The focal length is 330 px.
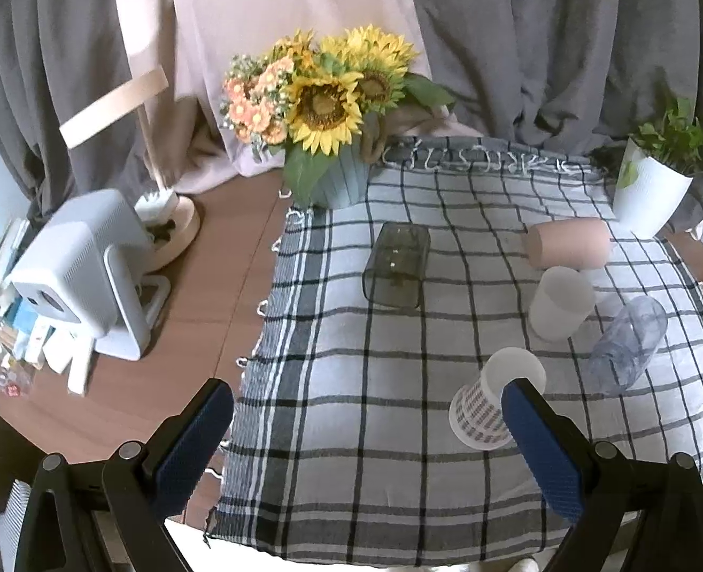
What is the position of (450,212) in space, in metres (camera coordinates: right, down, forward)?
(0.152, -0.113, 0.480)

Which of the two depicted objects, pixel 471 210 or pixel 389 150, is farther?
pixel 389 150

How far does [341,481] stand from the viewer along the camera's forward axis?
260mm

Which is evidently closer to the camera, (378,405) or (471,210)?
(378,405)

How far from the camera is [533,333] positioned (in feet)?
1.096

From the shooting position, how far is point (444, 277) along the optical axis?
1.315ft

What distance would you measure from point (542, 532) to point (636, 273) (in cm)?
40.5

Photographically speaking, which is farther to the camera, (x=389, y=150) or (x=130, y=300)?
(x=389, y=150)

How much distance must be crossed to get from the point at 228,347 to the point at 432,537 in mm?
300

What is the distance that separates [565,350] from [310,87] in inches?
15.98

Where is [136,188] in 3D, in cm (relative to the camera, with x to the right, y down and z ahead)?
(-49.0, -21.9, 60.4)

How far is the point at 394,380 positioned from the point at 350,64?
35.0 cm

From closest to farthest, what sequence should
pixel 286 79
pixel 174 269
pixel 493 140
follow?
pixel 286 79 → pixel 174 269 → pixel 493 140

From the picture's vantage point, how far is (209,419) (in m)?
0.087

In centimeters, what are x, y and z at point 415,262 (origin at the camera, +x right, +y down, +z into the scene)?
(7.5, -2.7, 37.9)

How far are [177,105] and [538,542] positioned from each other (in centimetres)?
84.9

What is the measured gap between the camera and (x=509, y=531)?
0.206m

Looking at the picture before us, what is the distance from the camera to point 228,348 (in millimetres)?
369

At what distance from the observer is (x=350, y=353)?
346 mm

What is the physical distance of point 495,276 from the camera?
394mm

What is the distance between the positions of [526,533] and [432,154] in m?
0.585

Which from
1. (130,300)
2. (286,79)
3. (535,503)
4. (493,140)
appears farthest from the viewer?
(493,140)

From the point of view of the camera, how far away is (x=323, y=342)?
357 millimetres
